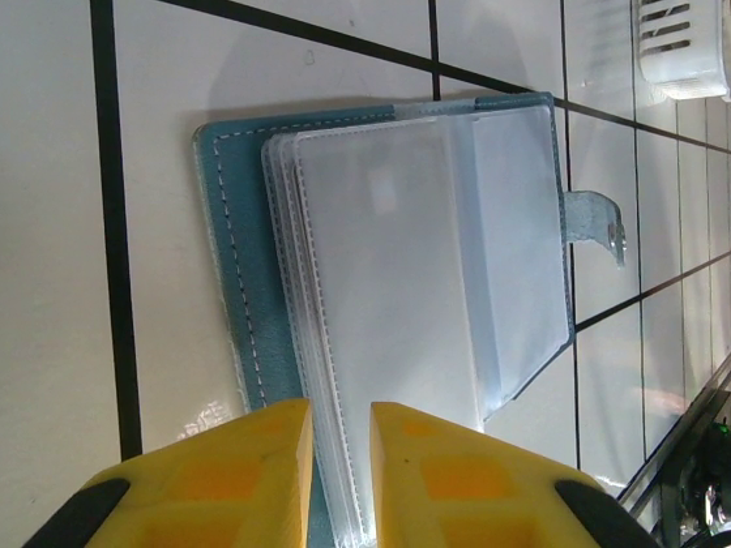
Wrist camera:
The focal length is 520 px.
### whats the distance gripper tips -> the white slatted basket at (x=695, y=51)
299 mm

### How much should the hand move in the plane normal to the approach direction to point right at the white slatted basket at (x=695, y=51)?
right by 194 mm, then up by 40 mm

